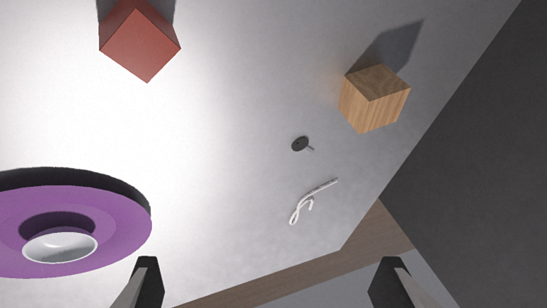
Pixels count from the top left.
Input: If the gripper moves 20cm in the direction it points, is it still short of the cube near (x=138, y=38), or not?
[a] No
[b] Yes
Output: [a]
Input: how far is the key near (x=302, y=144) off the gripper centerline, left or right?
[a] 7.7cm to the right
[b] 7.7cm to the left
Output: [a]
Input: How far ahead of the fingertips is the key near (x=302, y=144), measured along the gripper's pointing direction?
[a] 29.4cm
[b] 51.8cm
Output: [a]
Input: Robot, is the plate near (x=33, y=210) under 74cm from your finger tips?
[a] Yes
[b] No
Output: [a]
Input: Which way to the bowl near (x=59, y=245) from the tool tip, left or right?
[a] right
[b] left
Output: [b]
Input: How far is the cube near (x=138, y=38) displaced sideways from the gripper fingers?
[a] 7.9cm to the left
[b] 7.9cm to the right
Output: [a]
